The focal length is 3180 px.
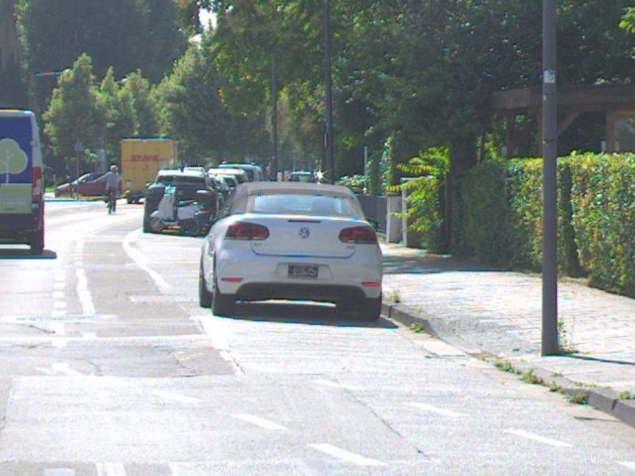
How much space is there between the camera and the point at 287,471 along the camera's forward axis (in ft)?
55.1

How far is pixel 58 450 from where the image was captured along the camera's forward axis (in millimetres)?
18026

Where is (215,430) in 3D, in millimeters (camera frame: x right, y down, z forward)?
(-614, 1159, 19375)

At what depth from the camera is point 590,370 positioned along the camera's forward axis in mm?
25538

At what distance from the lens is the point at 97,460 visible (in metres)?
17.4

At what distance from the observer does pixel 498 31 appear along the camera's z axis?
48490 mm

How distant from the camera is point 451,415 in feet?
67.6

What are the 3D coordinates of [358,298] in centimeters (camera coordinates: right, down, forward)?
(43, 62, 3262)

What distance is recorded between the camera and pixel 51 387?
23094mm

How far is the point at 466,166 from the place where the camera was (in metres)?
51.0

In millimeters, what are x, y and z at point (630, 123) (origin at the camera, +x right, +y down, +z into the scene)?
(4456, -1609, 45066)

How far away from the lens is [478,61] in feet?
161
